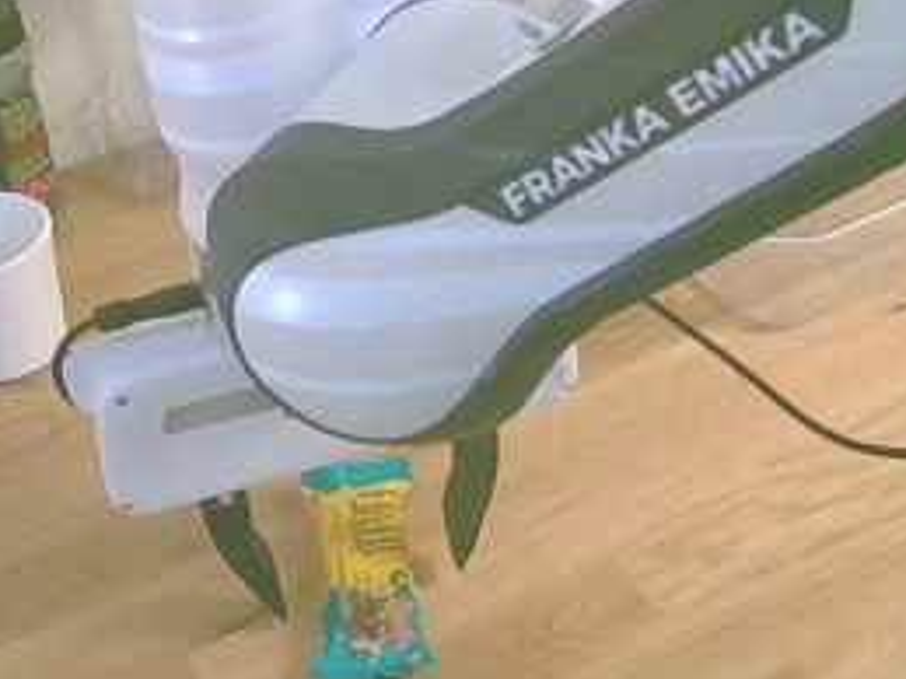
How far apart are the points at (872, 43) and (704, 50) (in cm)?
3.3
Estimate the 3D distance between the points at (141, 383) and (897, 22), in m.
0.33
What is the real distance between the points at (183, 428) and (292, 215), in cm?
21.6
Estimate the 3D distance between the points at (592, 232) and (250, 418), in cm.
25.9
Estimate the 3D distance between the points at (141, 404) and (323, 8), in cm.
18.3
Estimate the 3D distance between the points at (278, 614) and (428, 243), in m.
0.34
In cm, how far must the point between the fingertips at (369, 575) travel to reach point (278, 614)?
4.6
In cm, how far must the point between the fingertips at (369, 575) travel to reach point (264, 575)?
5.7
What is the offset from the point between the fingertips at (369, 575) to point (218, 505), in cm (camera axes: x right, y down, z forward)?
-6.2, -4.4, -6.5
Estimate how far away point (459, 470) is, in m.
0.60
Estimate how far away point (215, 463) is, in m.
0.55
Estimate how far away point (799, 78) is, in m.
0.28
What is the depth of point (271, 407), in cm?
54.3
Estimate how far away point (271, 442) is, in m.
0.55
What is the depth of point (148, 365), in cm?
51.9
